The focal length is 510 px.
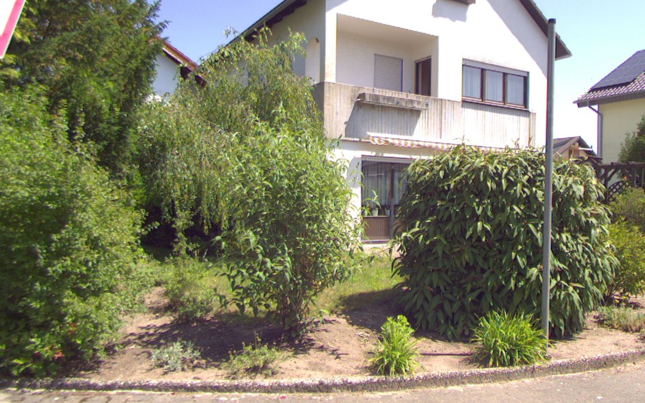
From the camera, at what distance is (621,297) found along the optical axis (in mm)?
6580

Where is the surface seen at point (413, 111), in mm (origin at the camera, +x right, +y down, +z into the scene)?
(2307, -2193, 12868)

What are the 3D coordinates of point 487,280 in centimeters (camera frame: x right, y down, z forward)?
(162, 75, 496)

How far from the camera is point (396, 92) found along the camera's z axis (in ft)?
41.4

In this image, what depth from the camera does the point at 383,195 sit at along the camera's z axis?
13.1 metres

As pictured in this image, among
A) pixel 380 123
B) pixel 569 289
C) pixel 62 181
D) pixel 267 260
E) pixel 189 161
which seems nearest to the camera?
pixel 62 181

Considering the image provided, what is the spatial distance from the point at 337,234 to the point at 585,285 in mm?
2510

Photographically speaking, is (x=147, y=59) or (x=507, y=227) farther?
(x=147, y=59)

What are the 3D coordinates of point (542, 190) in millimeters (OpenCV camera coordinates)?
(1898, -91, 4321)

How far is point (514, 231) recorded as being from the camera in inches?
194

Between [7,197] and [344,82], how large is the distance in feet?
29.8

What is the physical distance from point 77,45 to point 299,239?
4.47 metres

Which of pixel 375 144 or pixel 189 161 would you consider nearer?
pixel 189 161

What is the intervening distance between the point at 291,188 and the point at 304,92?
6.06 m

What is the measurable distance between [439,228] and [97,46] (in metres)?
5.08

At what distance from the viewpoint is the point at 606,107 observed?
86.0 feet

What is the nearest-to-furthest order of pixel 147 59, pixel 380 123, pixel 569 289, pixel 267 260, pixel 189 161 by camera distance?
pixel 267 260, pixel 569 289, pixel 147 59, pixel 189 161, pixel 380 123

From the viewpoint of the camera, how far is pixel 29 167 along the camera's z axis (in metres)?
3.90

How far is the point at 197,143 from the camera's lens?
9681 mm

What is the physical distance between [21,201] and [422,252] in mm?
3647

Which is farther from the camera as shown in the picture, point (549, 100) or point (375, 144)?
point (375, 144)

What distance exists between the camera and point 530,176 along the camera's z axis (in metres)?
5.11

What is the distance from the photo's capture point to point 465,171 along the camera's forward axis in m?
5.05
